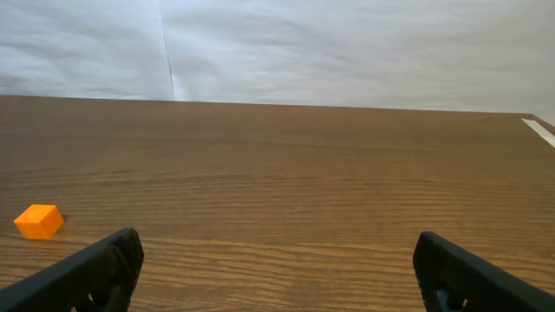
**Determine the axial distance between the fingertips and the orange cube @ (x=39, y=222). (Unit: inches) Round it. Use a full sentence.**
The forward distance from the fingertips along the gripper's pointing direction to the orange cube @ (x=39, y=222) is 6 in.

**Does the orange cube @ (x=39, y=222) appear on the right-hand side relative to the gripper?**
No

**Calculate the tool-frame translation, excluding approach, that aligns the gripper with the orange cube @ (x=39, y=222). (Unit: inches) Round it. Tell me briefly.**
Move 10 in to the left and 5 in down.

